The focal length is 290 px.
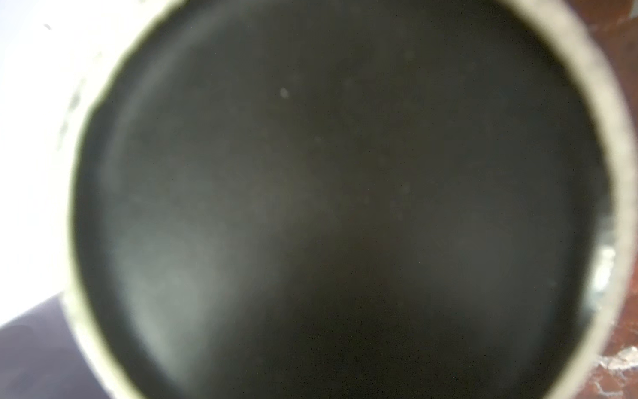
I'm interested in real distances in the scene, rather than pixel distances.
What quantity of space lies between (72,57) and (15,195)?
0.09 meters

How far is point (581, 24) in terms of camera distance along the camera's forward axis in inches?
4.72

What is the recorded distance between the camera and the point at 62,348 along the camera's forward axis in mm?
113

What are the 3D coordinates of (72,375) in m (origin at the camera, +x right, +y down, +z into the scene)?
(-0.090, 0.061, 0.108)

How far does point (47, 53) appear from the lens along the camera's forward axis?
0.16 meters

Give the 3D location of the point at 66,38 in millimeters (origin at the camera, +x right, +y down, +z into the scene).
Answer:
(-121, -72, 154)

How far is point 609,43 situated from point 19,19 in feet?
0.88

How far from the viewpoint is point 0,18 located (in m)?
0.16

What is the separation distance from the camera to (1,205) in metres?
0.18

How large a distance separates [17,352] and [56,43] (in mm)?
132

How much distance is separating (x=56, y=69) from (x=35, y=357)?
0.419 ft

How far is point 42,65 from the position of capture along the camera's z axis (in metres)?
0.16

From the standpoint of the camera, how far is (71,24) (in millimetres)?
152

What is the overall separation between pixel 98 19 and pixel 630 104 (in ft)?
0.80

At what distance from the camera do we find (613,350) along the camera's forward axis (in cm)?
14.3

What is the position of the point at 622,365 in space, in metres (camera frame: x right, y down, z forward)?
(0.169, 0.086, 0.144)

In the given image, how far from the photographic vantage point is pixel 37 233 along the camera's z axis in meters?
0.18
